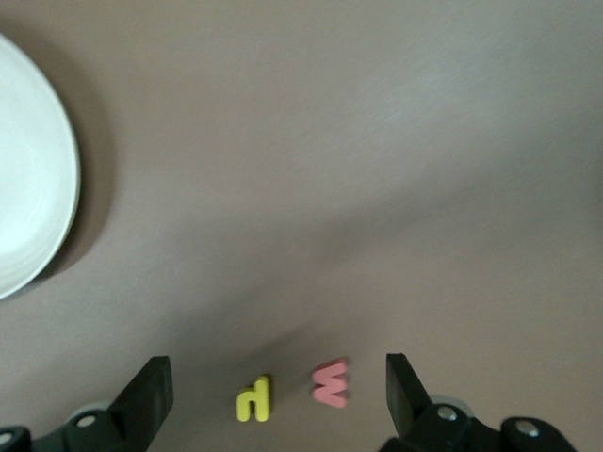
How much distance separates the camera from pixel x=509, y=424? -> Approx. 0.098m.
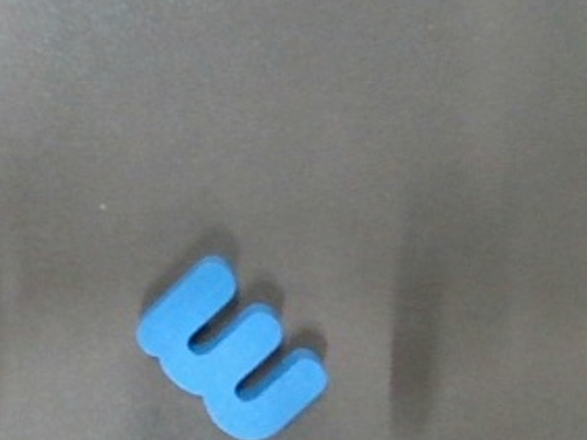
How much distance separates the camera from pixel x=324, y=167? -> Approx. 0.168m.
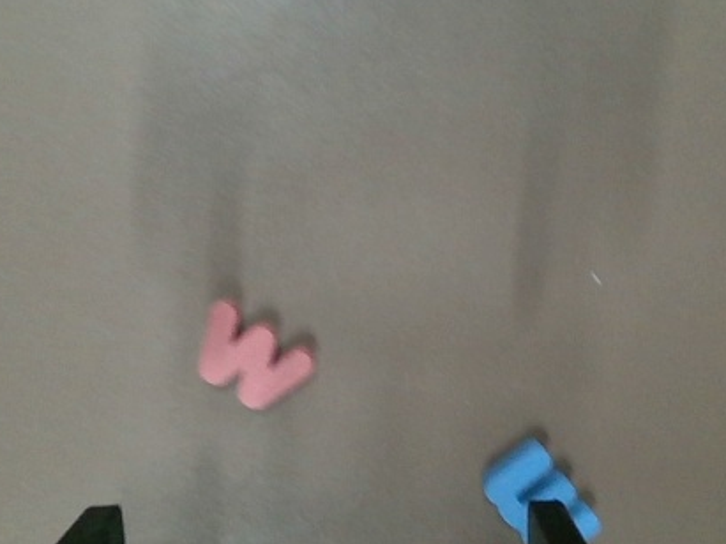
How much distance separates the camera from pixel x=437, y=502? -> Approx. 0.225m.
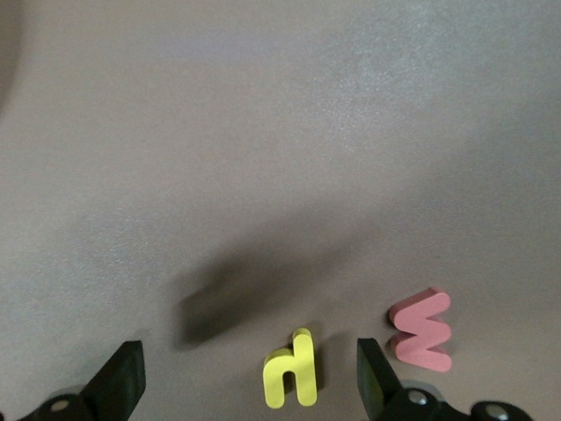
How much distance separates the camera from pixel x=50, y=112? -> Approx. 0.154m.
